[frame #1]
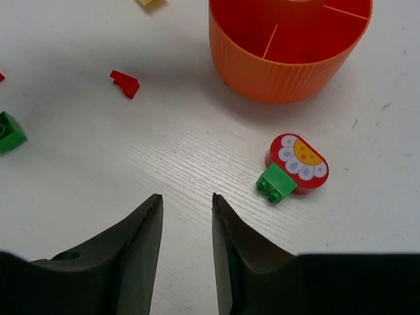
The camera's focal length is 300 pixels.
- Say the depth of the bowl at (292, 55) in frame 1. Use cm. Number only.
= 32
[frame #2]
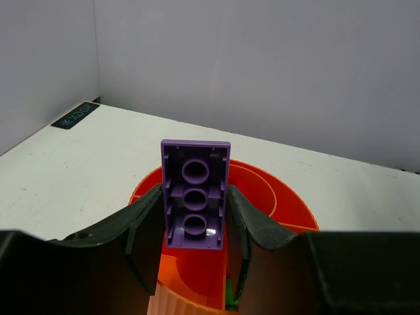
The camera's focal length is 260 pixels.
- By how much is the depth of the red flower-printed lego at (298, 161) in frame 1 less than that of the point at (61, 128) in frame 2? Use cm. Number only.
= 12
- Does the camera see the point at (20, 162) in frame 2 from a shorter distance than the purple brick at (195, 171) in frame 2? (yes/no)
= No
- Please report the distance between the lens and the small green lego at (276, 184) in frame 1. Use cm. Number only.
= 29
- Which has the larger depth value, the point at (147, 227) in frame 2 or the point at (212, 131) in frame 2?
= point at (212, 131) in frame 2
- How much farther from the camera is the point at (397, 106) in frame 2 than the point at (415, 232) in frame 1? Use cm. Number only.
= 18
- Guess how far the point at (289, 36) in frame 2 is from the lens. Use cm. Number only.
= 45
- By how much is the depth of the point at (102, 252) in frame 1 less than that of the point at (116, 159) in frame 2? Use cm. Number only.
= 30
